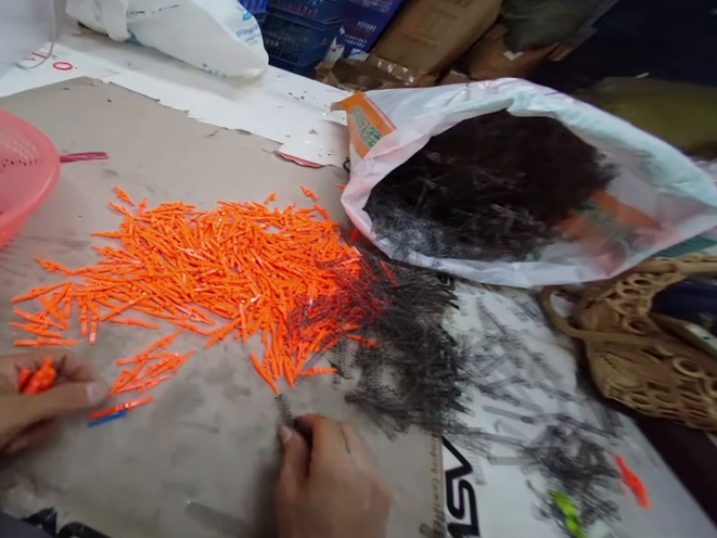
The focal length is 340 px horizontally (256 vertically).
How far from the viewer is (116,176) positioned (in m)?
0.383

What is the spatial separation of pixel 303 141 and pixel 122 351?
0.602m

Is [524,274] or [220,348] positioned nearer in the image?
[220,348]

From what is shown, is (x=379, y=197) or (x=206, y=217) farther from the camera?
(x=379, y=197)

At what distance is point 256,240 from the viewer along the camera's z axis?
41.8cm

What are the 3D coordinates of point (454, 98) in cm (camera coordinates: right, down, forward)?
(12.5, -29.5, 47.3)

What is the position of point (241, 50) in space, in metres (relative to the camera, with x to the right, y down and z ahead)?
(-0.225, -0.620, 0.608)

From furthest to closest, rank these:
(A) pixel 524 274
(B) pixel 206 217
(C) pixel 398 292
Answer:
(A) pixel 524 274 > (C) pixel 398 292 > (B) pixel 206 217

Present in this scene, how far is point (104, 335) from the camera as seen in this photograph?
283 millimetres

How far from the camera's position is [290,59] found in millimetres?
1814

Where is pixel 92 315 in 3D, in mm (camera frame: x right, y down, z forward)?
(-244, 67, 279)

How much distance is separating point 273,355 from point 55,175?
1.039ft

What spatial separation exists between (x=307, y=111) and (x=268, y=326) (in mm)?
745

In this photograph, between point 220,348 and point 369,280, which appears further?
point 369,280

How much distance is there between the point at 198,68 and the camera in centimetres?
71.0

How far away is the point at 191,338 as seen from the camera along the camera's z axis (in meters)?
0.326

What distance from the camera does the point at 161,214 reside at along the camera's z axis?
38.2cm

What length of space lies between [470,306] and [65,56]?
38.83 inches

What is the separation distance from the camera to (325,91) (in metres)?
1.010

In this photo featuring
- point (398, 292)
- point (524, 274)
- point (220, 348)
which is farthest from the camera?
point (524, 274)

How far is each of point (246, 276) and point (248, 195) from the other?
18.4 cm

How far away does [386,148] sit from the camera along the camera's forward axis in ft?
1.341

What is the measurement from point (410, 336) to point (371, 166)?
257 millimetres
